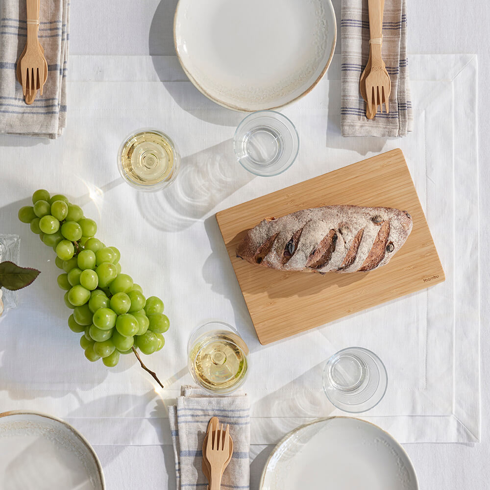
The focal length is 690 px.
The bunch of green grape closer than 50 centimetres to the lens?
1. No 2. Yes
1
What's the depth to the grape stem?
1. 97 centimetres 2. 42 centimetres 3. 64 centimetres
1
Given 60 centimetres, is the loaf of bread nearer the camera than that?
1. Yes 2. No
2
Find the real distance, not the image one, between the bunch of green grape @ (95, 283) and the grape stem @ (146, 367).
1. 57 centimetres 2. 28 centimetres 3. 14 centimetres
3
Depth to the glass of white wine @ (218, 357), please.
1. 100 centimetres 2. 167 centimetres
1
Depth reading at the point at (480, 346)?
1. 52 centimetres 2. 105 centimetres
2
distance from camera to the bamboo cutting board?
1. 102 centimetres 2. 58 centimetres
1
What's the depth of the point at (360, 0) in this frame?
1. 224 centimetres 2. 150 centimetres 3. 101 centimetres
3
